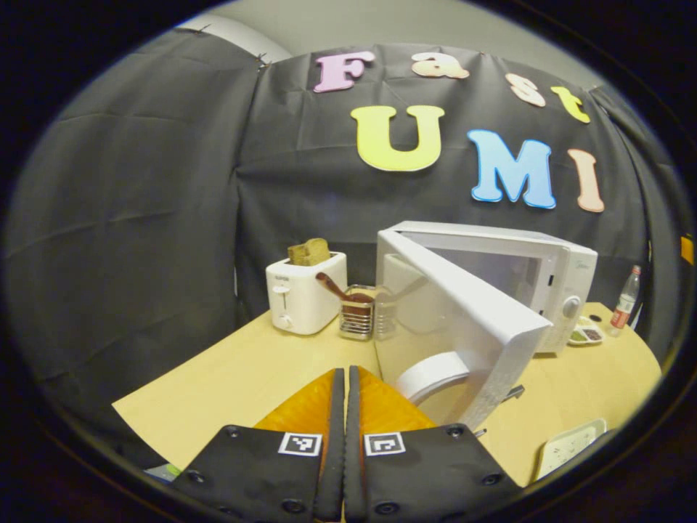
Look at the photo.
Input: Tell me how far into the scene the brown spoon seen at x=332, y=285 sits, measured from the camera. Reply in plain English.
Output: The camera is separated from the brown spoon seen at x=332, y=285 by 46.1 cm.
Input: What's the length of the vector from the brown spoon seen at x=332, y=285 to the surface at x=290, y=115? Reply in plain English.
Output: The vector from the brown spoon seen at x=332, y=285 to the surface at x=290, y=115 has a length of 86.2 cm.
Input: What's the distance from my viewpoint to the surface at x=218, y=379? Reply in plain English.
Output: The depth of the surface at x=218, y=379 is 33.8 cm.
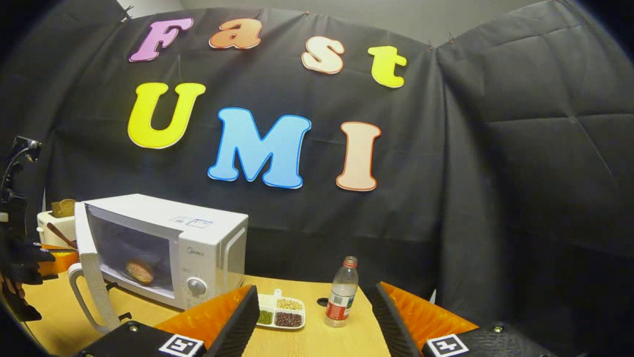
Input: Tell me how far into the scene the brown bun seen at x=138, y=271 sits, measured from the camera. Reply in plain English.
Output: The camera is separated from the brown bun seen at x=138, y=271 by 40.2 cm.
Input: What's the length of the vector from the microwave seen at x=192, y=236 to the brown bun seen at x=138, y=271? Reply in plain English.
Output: The vector from the microwave seen at x=192, y=236 to the brown bun seen at x=138, y=271 has a length of 24.8 cm.
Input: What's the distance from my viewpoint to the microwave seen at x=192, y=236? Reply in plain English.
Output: The depth of the microwave seen at x=192, y=236 is 37.2 cm.
